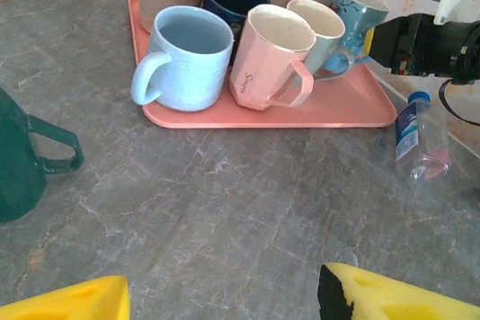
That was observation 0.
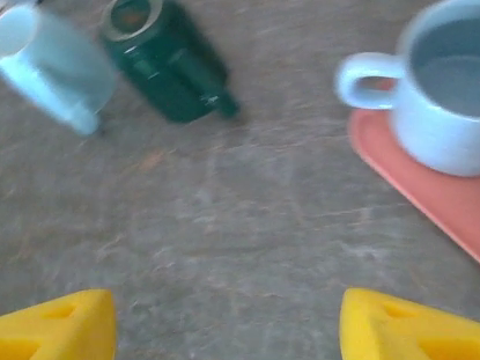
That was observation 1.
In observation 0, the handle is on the left.
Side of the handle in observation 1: right.
